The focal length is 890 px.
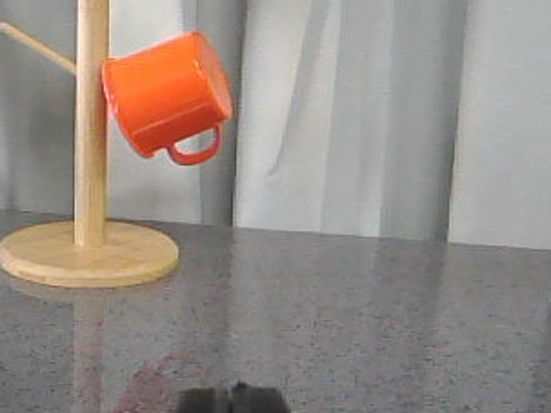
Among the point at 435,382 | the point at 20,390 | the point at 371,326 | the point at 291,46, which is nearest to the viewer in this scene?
the point at 20,390

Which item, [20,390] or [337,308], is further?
[337,308]

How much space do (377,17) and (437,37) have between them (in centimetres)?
6.1

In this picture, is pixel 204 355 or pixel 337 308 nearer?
pixel 204 355

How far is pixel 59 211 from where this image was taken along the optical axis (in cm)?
80.6

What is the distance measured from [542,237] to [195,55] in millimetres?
342

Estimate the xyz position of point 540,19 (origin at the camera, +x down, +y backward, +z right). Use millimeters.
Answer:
(-145, -718, 206)

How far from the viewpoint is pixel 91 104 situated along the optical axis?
640mm

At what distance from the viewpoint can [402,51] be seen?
743 mm

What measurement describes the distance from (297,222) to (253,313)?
205 mm

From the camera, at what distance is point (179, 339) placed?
52.6 cm

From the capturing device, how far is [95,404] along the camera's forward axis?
1.440ft

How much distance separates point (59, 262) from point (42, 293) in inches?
1.58

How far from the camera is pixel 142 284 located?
615 millimetres

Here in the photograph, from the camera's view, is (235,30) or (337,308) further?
(235,30)

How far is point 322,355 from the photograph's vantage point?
0.52m

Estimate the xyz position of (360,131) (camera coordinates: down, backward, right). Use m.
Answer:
(-0.062, -0.753, 0.071)

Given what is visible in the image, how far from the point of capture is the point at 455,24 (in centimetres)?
75.1

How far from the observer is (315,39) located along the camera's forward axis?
0.72 meters

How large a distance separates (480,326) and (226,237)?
9.20 inches

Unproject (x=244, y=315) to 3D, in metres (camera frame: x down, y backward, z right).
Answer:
(0.070, -0.573, -0.020)

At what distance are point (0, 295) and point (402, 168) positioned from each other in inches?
14.15

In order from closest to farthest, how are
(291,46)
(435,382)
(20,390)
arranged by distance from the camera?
(20,390) < (435,382) < (291,46)
